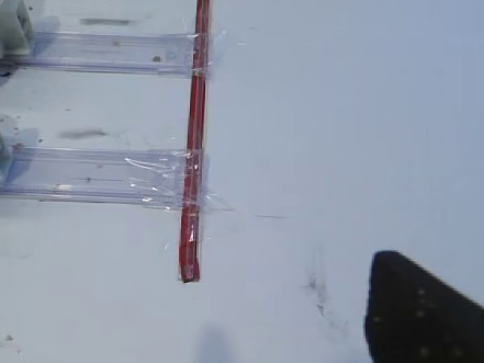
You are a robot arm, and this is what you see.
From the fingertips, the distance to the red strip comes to 188 mm.
